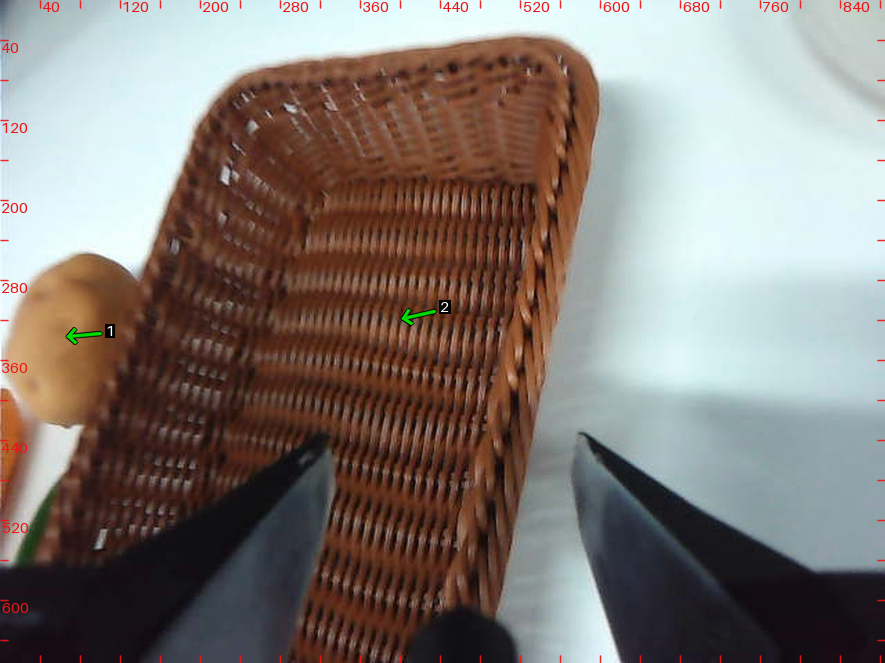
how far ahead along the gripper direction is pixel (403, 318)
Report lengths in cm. 15.9
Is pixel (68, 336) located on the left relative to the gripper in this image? yep
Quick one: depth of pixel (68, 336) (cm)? 28.8
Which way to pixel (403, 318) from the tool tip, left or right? left
